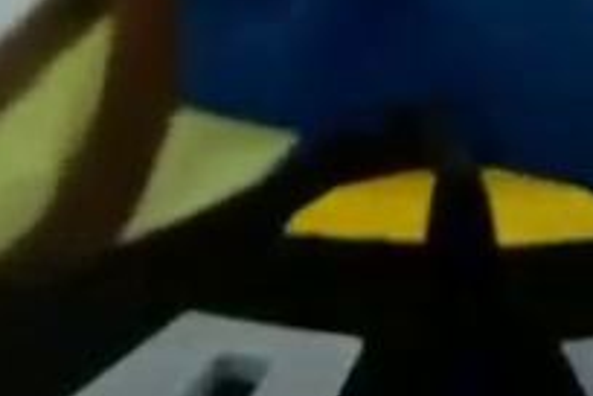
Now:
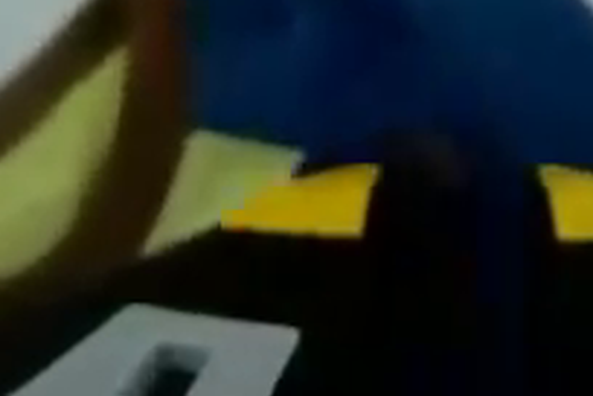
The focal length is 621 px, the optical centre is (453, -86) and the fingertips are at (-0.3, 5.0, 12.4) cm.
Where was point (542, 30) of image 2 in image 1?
[552, 5]
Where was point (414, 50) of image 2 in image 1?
[417, 25]
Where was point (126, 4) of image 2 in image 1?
out of view
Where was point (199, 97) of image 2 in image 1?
[186, 71]
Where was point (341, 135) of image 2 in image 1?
[337, 116]
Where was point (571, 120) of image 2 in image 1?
[579, 101]
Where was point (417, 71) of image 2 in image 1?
[419, 51]
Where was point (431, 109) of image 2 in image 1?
[431, 87]
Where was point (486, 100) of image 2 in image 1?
[492, 85]
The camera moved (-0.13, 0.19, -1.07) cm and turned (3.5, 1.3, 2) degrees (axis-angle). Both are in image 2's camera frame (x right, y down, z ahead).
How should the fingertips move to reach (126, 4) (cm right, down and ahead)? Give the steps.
In image 1: out of view, so can't triangulate
Depth by eye ≈ 14.7 cm
Right of the camera ≈ -8.7 cm
Down from the camera ≈ 2.4 cm
From the fingertips = (right, down, depth) − fingertips = (-8.7, 2.4, 14.7) − (-0.3, 5.0, 12.4) = (-8.4, -2.6, 2.3) cm
Is that point where the fingertips would close? no
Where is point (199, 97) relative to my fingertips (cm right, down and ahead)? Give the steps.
In image 1: (186, 71)
Lens distortion: noticeable, but triangulation still works here
Without the rotation = (186, 71) rotated by (-3.5, -1.3, -2) degrees = (171, 124)
Parallax in x = 171 − 199 = -28 px
Pixels from centre = 171 − 453 = -282 px
Depth = (focal length × move right − pixels from centre × move ahead) ÷ parallax = (621 × (-0.13) − (-282) × (-1.07)) ÷ (-28) = (-80.73 − 301.74) ÷ (-28) = -382.47 ÷ (-28) = 13.7 cm
Right of the camera ≈ -6.2 cm
Down from the camera ≈ 4.4 cm
From the fingertips = (right, down, depth) − fingertips = (-6.2, 4.4, 13.7) − (-0.3, 5.0, 12.4) = (-5.9, -0.6, 1.3) cm
Is that point where the fingertips would close? no
